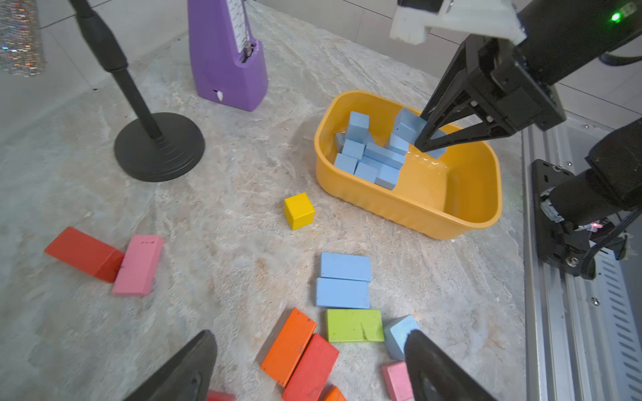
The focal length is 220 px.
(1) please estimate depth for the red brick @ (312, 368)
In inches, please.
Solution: 8.2in.
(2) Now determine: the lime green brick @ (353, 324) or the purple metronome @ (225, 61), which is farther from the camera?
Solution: The purple metronome is farther.
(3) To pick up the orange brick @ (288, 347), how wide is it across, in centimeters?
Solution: Somewhere near 2.8cm.
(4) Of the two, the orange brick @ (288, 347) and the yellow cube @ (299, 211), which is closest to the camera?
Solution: The orange brick, I think.
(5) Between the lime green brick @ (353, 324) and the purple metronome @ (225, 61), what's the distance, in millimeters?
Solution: Roughly 354mm in a straight line.
